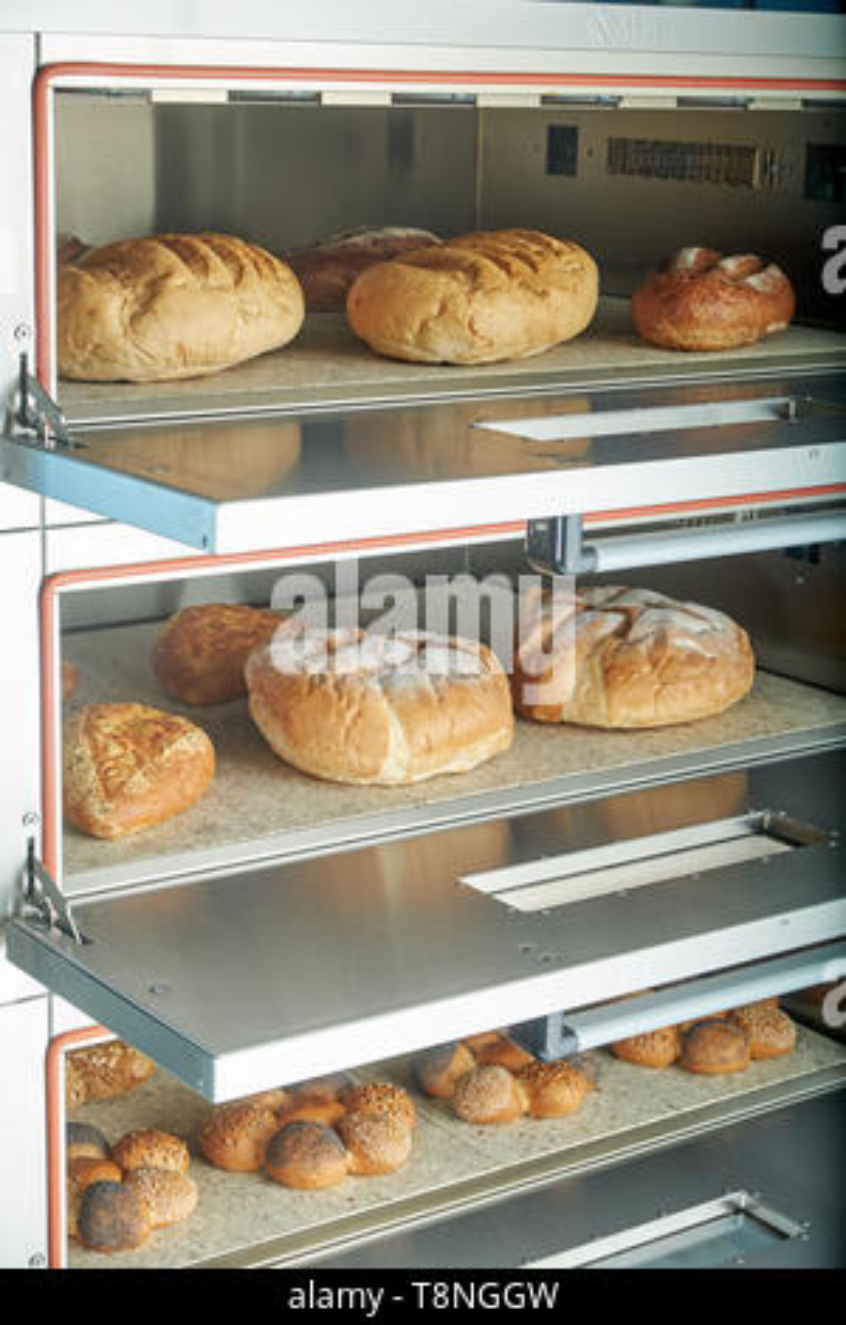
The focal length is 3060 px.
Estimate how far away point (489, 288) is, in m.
2.904
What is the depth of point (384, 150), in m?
3.365
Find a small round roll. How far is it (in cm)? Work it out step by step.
Pixel: (305, 1157)
Edges: (266, 1151), (348, 1162)
Apparent size = √((348 - 266)² + (1162 - 1151)²) = 83 px
Real size ≈ 7.7 cm
Distance = focal length · real size / apparent size = 3060 · 7.7 / 83 = 283.9 cm
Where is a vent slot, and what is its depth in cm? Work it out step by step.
Pixel: (689, 162)
Edges: (607, 156), (771, 170)
Apparent size = √((771 - 607)² + (170 - 156)²) = 165 px
Real size ≈ 17.0 cm
Distance = focal length · real size / apparent size = 3060 · 17.0 / 165 = 315.3 cm
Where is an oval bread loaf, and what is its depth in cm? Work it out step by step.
Pixel: (475, 300)
Edges: (348, 317), (596, 283)
Apparent size = √((596 - 348)² + (317 - 283)²) = 250 px
Real size ≈ 23.9 cm
Distance = focal length · real size / apparent size = 3060 · 23.9 / 250 = 292.5 cm
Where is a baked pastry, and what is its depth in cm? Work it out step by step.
Pixel: (379, 703)
Edges: (249, 692), (511, 714)
Apparent size = √((511 - 249)² + (714 - 692)²) = 263 px
Real size ≈ 24.6 cm
Distance = focal length · real size / apparent size = 3060 · 24.6 / 263 = 286.2 cm
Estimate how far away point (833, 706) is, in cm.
314.1
